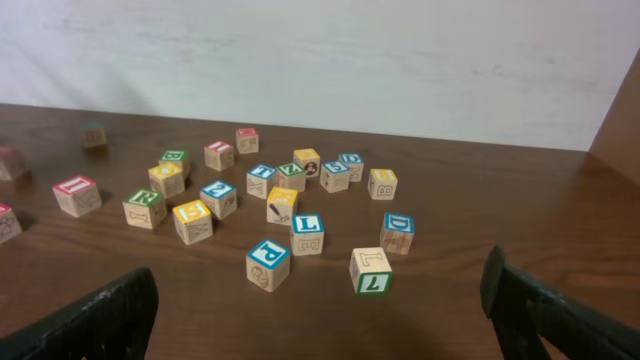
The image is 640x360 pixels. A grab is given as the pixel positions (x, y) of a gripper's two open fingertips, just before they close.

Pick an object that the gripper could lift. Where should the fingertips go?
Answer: [[248, 293], [291, 259]]

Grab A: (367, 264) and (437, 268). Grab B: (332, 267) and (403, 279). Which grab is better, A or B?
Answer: B

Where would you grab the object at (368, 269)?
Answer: [[344, 249], [396, 311]]

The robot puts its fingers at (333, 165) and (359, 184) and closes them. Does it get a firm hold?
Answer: Yes

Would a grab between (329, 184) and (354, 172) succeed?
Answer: No

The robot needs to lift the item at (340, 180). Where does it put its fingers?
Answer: [[316, 176], [339, 192]]

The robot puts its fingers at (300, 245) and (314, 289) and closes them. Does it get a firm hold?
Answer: No

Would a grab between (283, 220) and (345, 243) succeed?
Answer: No

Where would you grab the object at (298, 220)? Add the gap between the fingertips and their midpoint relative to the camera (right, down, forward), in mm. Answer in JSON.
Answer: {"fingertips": [[280, 244], [329, 239]], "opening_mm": 53, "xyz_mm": [-12, 67, 342]}

